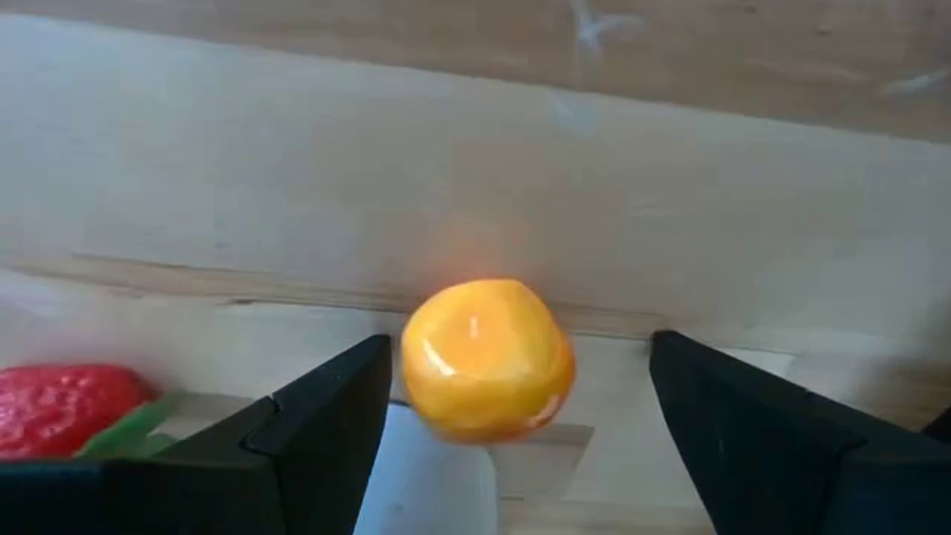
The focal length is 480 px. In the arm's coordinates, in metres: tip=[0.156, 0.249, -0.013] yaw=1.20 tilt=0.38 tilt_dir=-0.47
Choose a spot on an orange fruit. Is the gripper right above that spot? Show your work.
Orange fruit: at (486, 358)
Going straight down, the gripper lands at: (531, 338)
Gap right in the image ≈ -0.010 m
Gap up in the image ≈ 0.024 m (measured in the arm's xy plane; from this camera angle, the point appears below the landing spot)
Image right, in the arm's axes = (cos(yaw), sin(yaw)) = (cos(1.20), sin(1.20)) = (0.362, 0.932)
Image up, in the arm's axes = (-sin(yaw), cos(yaw)) = (-0.932, 0.362)
Move = gap right * image right + gap up * image up = -0.010 * (0.362, 0.932) + 0.024 * (-0.932, 0.362) = (-0.026, -0.001) m
Goal = tip + move = (0.156, 0.249) + (-0.026, -0.001) = (0.130, 0.248) m
Length of the move = sqrt((-0.026)^2 + (-0.001)^2) = 0.026 m
Lined up (within 0.02 m)? 0.026 >= 0.02, so no
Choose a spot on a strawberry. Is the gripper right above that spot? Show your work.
Strawberry: at (63, 407)
Going straight down, the gripper lands at: (531, 338)
Gap right in the image ≈ -0.098 m
Gap up in the image ≈ -0.001 m
Image right, in the arm's axes = (cos(yaw), sin(yaw)) = (cos(1.20), sin(1.20)) = (0.362, 0.932)
Image up, in the arm's axes = (-sin(yaw), cos(yaw)) = (-0.932, 0.362)
Move = gap right * image right + gap up * image up = -0.098 * (0.362, 0.932) + (-0.001) * (-0.932, 0.362) = (-0.035, -0.092) m
Goal = tip + move = (0.156, 0.249) + (-0.035, -0.092) = (0.121, 0.157) m
Length of the move = sqrt((-0.035)^2 + (-0.092)^2) = 0.098 m
Lined up (within 0.02 m)? 0.098 >= 0.02, so no
